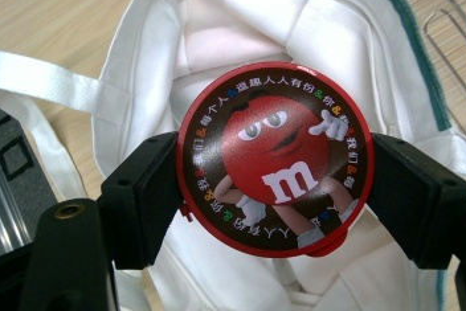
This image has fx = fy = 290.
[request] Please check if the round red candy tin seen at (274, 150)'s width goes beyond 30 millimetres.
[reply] Yes
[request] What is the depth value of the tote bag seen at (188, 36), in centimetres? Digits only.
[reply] 25.7
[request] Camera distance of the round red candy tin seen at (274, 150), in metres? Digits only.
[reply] 0.091
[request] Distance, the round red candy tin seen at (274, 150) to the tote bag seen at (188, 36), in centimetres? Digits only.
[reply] 20.6
